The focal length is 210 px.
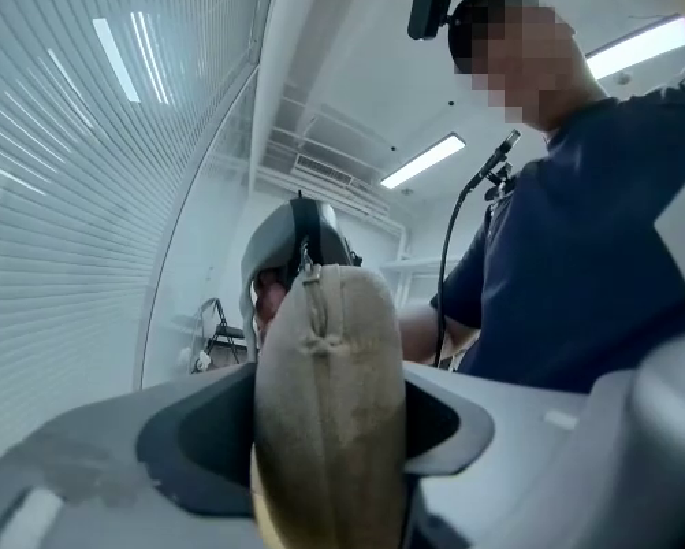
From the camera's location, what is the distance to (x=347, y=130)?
8.640 feet

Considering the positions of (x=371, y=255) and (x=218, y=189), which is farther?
(x=371, y=255)

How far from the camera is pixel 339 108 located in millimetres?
2249

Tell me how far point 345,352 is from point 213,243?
205.2 centimetres

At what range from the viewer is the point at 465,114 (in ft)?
6.481

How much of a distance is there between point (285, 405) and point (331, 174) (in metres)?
3.750

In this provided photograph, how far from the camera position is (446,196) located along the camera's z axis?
360.4cm

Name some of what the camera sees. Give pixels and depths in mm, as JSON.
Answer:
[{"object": "case", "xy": [328, 371], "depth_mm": 80}]

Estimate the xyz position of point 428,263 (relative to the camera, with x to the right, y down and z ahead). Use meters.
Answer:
(1.432, -0.168, 3.358)

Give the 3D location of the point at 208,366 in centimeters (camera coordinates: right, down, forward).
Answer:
(-149.8, 109.3, 197.8)

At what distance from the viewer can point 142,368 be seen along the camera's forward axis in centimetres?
70.4

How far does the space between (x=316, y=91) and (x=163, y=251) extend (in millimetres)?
2576

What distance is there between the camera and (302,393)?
0.257 ft

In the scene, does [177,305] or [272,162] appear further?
[272,162]

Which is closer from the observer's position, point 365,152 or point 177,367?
point 177,367

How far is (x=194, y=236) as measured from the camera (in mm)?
1126

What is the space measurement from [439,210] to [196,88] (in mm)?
3985

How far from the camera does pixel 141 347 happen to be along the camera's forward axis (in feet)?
2.227
